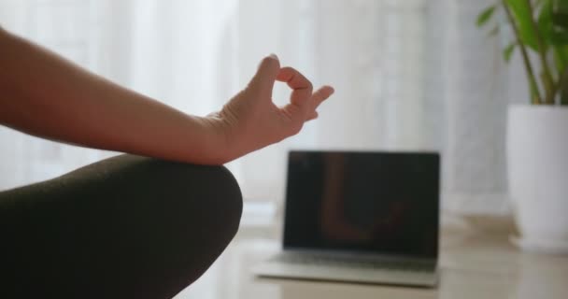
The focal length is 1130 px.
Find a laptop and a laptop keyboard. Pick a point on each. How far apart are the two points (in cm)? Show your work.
Laptop: pixel (360, 218), depth ~ 226.3 cm
Laptop keyboard: pixel (353, 263), depth ~ 215.3 cm
Offset in the image plane ~ 8.2 cm
Depth offset = 226.3 - 215.3 = 11.0 cm
Total distance = sqrt(offset in the image plane**2 + depth offset**2) = sqrt(8.2**2 + 11.0**2) = 13.7 cm
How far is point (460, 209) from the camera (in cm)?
265.9
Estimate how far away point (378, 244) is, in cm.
223.6
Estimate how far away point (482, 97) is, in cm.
264.8
